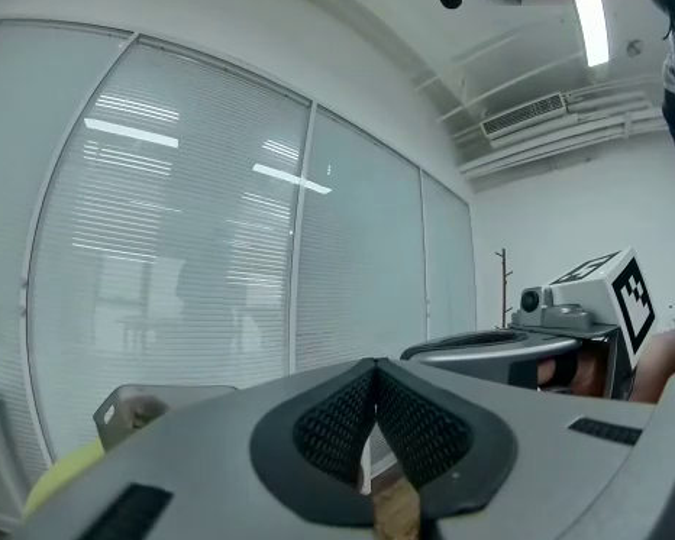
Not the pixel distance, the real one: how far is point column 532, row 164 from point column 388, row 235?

2.41 m

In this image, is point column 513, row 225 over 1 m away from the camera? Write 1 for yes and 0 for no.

1

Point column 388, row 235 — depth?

1.44 m

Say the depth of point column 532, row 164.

1.92 m

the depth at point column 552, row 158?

1.72 m

